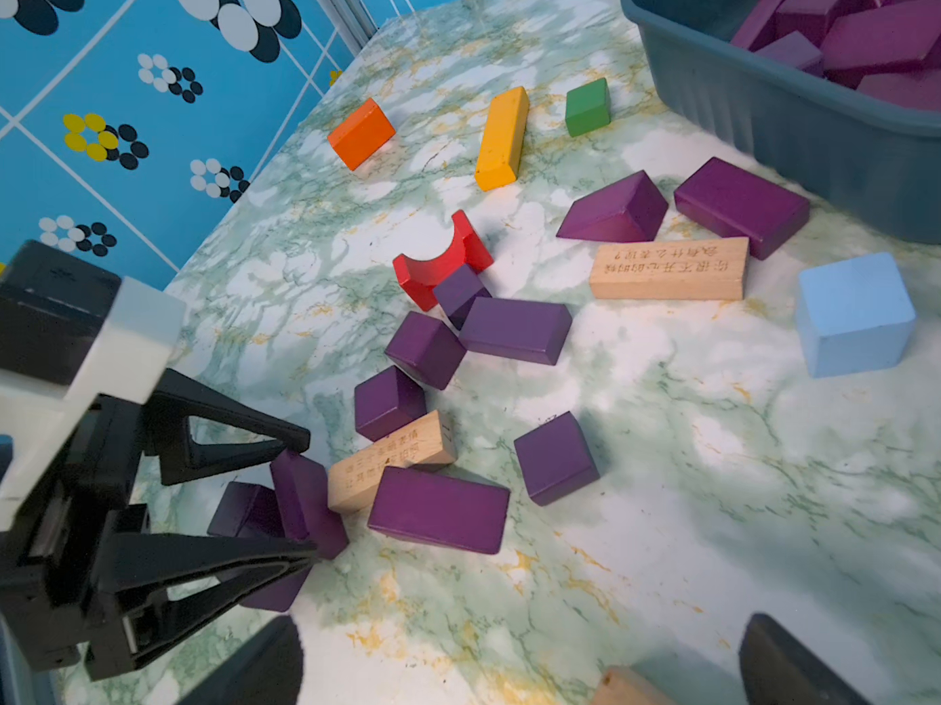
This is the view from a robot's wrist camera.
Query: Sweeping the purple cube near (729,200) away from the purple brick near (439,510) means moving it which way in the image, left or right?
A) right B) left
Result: A)
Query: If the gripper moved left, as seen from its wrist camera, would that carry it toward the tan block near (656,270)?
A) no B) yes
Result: A)
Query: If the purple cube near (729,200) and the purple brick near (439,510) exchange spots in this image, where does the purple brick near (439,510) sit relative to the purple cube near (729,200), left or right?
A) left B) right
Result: B)
